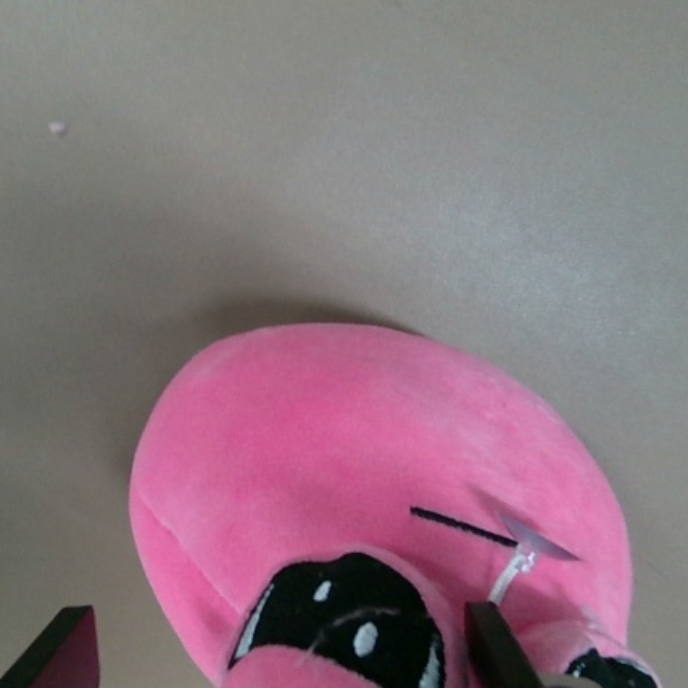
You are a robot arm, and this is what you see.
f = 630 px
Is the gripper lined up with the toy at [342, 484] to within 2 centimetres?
No
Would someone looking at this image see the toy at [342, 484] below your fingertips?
No.
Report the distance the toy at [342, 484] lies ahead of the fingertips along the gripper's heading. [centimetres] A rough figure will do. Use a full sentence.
The forward distance from the fingertips along the tool axis to the toy at [342, 484] is 2 centimetres.
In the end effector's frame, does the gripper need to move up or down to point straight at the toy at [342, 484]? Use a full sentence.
For pointing at the toy at [342, 484], the required vertical shift in the end effector's frame is up.
